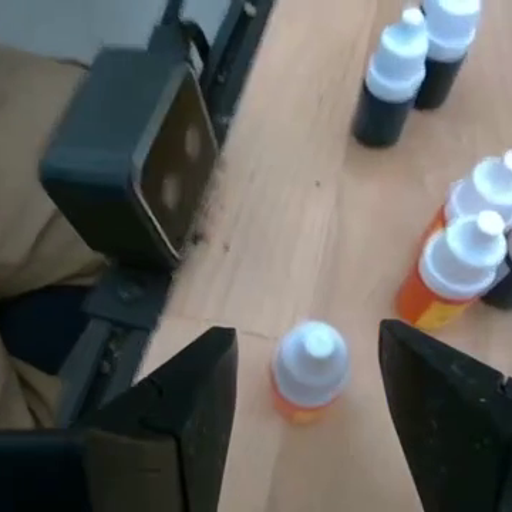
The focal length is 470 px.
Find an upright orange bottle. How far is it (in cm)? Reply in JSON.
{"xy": [305, 373], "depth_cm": 9.5}
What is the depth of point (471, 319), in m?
0.14
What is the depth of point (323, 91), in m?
0.18
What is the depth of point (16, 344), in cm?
48.6
